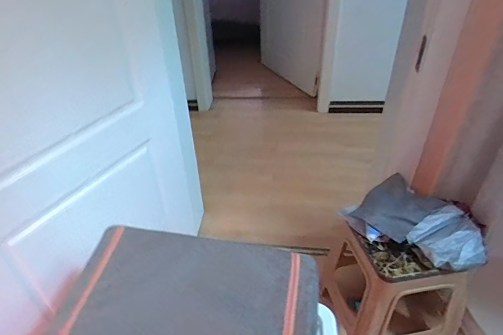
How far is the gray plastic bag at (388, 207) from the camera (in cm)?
112.8
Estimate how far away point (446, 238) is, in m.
1.010
